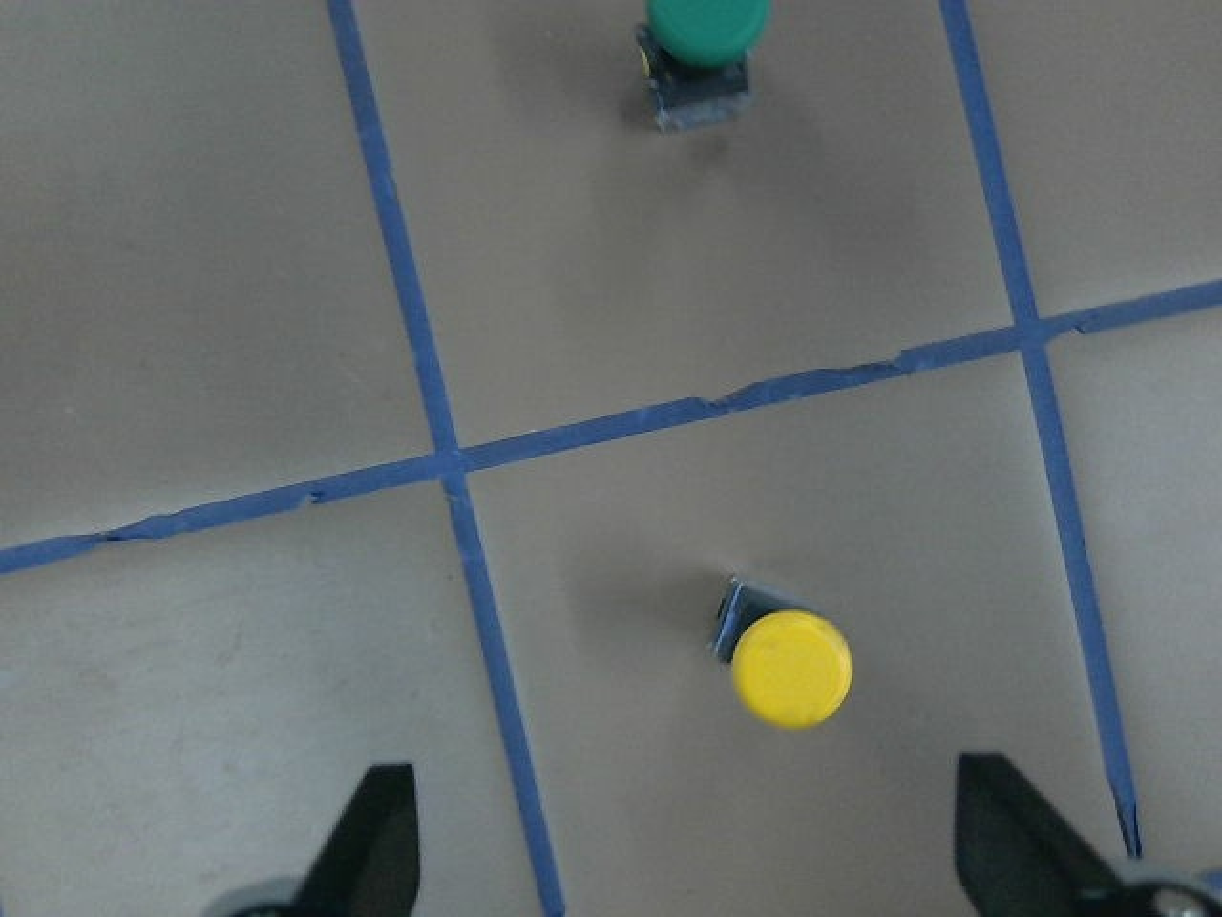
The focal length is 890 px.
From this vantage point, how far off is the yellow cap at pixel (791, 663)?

Around 11.3 inches

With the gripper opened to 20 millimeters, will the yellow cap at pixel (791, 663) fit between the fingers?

No

